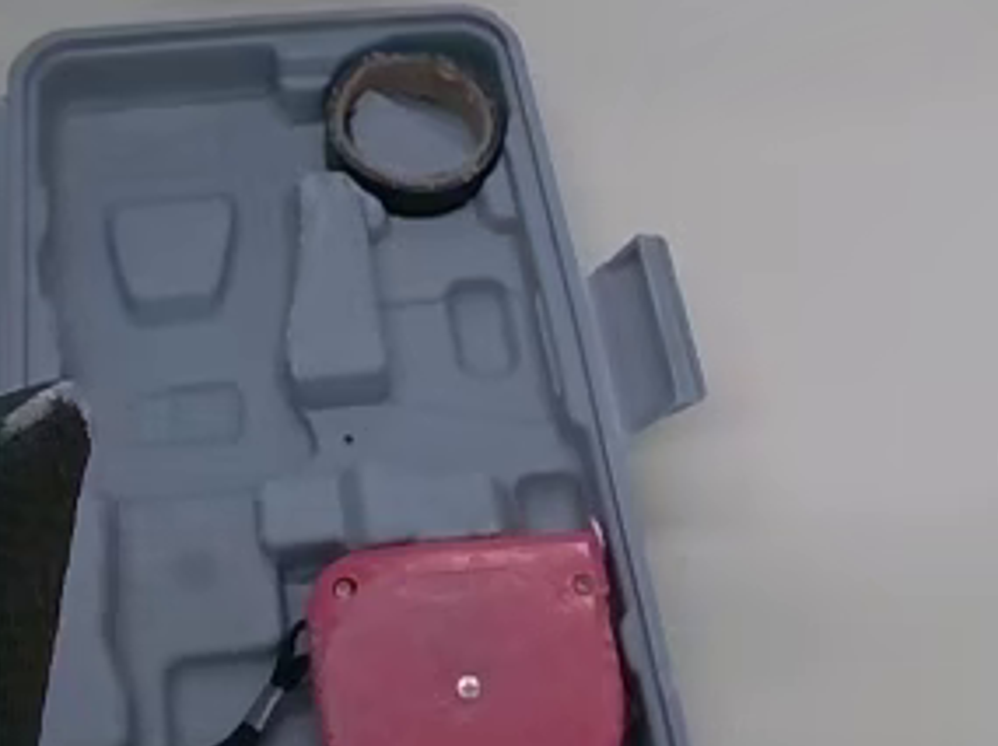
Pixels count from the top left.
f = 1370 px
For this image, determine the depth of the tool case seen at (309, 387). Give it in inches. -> 11.1 in
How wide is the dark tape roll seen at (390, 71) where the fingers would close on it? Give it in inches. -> 1.6 in
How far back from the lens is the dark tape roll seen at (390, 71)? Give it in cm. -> 32.4 cm
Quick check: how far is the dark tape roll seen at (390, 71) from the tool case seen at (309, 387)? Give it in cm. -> 8.5 cm
